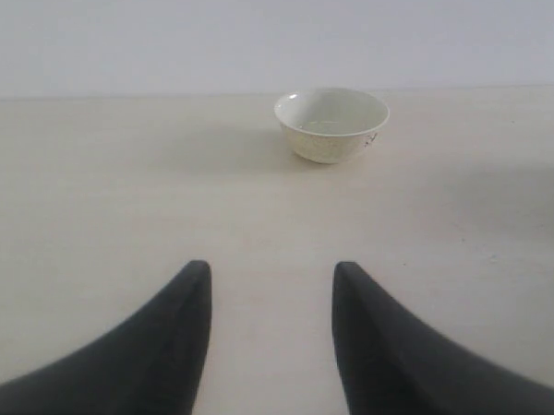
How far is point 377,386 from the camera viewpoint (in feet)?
0.267

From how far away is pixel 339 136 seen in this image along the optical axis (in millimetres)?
449

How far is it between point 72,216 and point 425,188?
1.148 feet

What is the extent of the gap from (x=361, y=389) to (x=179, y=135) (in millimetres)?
513

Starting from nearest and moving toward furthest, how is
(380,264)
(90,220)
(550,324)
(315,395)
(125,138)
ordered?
1. (315,395)
2. (550,324)
3. (380,264)
4. (90,220)
5. (125,138)

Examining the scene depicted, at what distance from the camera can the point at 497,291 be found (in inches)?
13.92

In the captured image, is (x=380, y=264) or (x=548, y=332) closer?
(x=548, y=332)

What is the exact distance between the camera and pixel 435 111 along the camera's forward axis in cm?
61.8

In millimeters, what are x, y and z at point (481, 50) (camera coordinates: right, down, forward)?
(295, -228, 653)

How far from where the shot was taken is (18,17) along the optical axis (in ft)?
1.918

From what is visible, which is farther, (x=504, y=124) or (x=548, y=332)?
(x=504, y=124)

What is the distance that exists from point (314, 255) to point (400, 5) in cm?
40.3

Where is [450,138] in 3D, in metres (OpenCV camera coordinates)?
(0.211, -0.084, 0.552)

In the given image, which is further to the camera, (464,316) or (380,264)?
(380,264)

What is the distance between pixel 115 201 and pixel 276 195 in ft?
0.528

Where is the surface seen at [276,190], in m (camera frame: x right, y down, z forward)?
(0.000, -0.018, 0.469)

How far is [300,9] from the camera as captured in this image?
599 millimetres

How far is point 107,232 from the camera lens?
0.417 metres

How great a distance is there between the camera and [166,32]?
608mm

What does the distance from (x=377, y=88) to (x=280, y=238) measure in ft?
1.227

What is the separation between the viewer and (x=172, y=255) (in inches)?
15.43

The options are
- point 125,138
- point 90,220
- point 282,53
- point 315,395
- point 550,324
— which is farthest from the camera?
point 282,53

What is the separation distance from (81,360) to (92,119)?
60.0 cm
